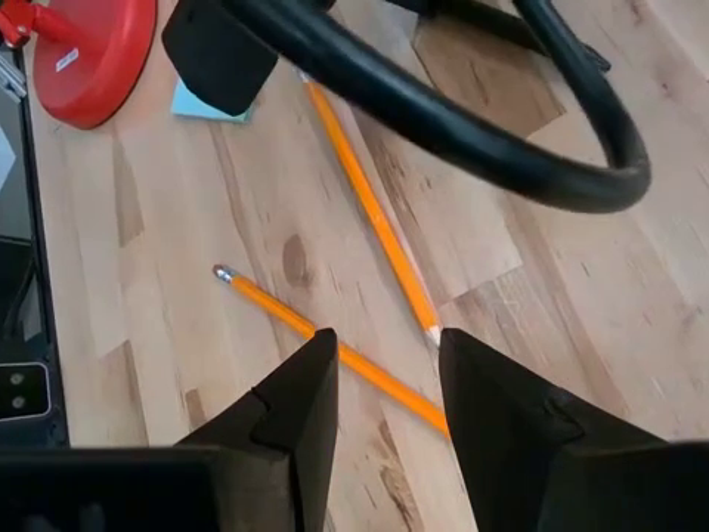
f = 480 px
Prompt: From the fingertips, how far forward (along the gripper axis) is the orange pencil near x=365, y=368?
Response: 103 mm.

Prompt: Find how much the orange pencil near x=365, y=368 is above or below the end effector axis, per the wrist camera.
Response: 71 mm down.

